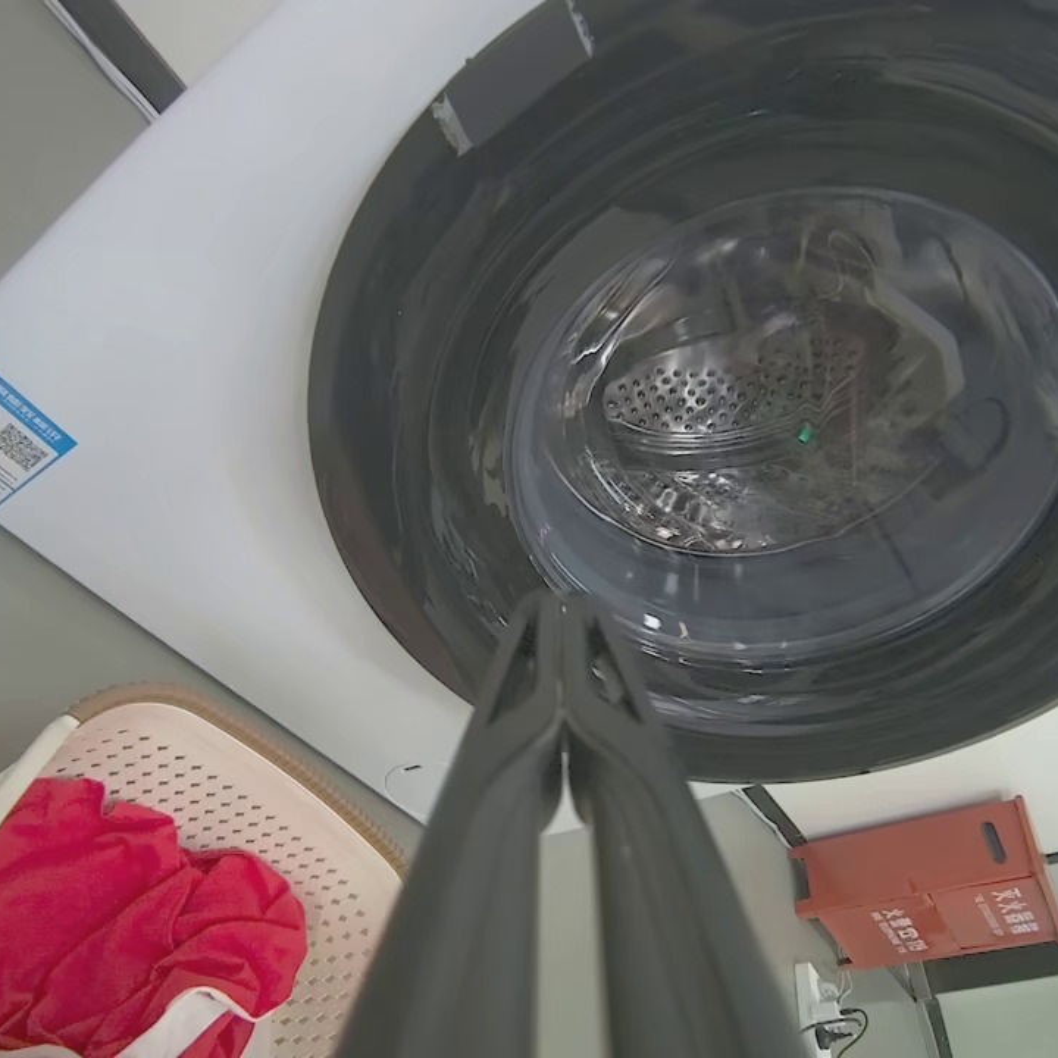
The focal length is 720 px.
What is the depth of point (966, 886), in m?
1.27
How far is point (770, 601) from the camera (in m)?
0.48
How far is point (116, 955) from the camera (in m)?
0.40
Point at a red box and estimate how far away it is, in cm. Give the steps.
Location: (926, 889)
Endpoints: (797, 901), (1047, 870)
Size in the image = sqrt((1047 - 797)^2 + (901 - 870)^2) = 252 px
True size: about 44.6 cm
Depth = focal length * true size / size in the image = 720 * 44.6 / 252 = 127.4 cm
